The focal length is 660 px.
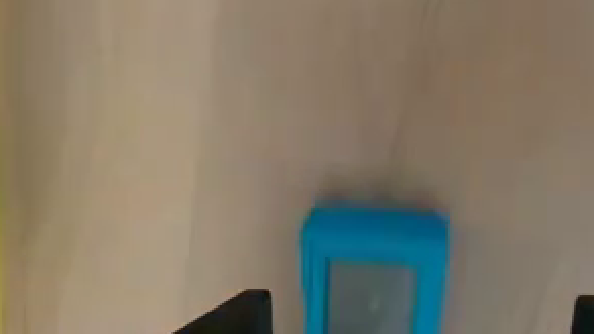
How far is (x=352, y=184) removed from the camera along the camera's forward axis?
0.534 feet

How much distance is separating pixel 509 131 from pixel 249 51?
63 millimetres

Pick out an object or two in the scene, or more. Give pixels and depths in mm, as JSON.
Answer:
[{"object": "teal block", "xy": [369, 324], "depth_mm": 165}]

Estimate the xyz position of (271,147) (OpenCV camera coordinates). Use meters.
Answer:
(-0.006, -0.005, 0.164)

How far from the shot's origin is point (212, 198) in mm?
172

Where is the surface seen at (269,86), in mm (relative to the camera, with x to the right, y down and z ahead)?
(-6, -19, 158)

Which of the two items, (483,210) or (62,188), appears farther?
(62,188)

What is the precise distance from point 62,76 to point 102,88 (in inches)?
0.41

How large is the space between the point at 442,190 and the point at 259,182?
46mm

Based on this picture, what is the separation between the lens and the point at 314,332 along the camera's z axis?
6.47 inches

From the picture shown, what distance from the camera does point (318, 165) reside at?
16.3 centimetres

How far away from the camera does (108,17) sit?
16.0 cm

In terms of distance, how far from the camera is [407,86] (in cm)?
15.1

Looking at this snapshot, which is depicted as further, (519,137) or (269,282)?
(269,282)

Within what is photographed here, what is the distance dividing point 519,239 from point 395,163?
0.119 feet

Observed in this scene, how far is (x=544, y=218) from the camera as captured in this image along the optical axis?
0.510 ft

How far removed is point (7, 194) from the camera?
0.606 ft
